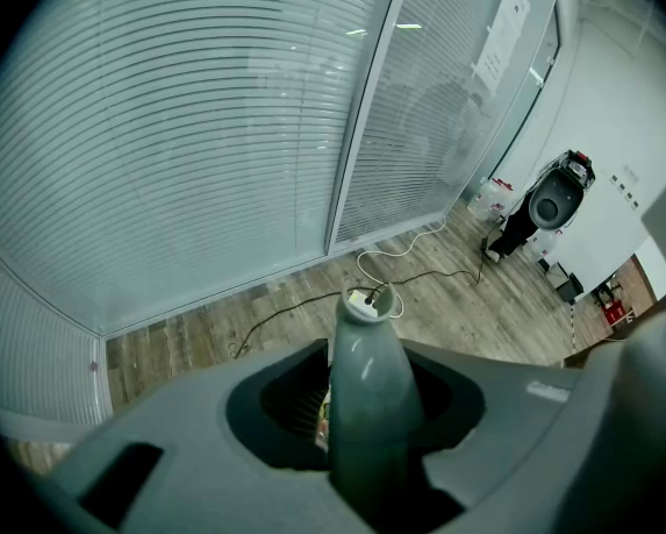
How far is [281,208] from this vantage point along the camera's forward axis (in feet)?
2.142

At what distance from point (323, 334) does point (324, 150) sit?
76.4cm

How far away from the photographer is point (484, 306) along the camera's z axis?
1010mm

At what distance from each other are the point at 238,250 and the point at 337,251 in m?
0.566

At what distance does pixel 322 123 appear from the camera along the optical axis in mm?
455

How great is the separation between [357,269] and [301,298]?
37.8 cm

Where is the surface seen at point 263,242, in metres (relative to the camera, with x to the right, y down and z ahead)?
(-0.304, -0.104, 0.738)

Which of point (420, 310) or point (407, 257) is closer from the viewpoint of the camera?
point (420, 310)

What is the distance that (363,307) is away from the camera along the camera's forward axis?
865 millimetres

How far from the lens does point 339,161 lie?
0.596 meters

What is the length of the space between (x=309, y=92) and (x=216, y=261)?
69.9cm

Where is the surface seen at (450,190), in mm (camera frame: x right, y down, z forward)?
(995, -648, 1224)

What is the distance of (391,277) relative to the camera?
105.0cm

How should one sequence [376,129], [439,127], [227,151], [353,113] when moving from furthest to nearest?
[439,127], [376,129], [353,113], [227,151]

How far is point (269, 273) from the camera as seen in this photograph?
890 millimetres

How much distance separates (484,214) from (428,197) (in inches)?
56.29

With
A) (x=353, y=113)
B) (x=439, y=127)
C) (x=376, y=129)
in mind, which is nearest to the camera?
(x=353, y=113)

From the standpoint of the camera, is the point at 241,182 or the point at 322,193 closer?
the point at 241,182

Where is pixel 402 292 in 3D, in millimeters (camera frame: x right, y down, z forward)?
(414, 157, 996)

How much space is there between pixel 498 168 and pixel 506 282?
1.552 meters

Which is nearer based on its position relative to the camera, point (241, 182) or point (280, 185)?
point (241, 182)

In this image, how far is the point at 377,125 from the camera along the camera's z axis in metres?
0.524

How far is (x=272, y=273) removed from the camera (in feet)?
2.951
